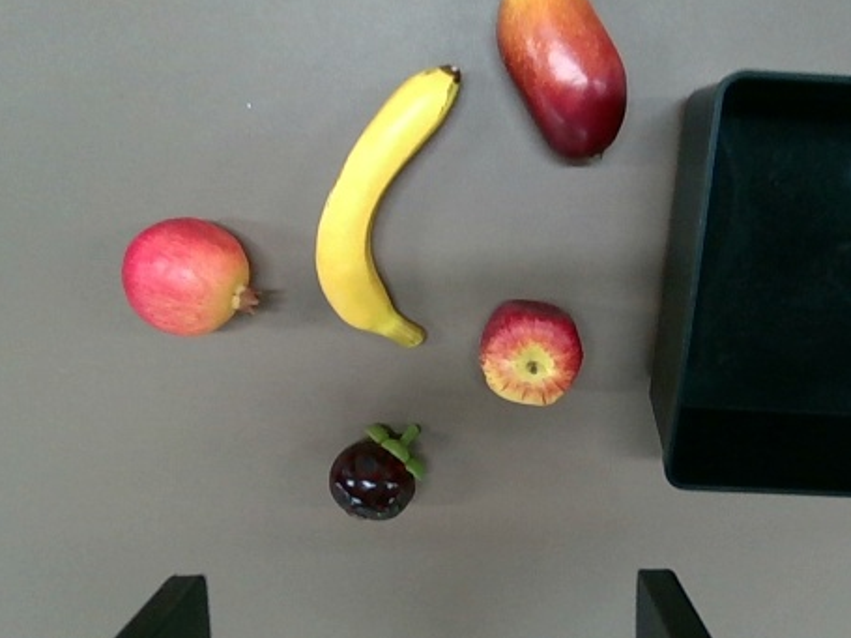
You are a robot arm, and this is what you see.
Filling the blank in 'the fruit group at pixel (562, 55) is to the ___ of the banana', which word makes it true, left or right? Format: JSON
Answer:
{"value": "right"}
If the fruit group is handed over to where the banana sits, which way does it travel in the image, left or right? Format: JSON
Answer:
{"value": "left"}
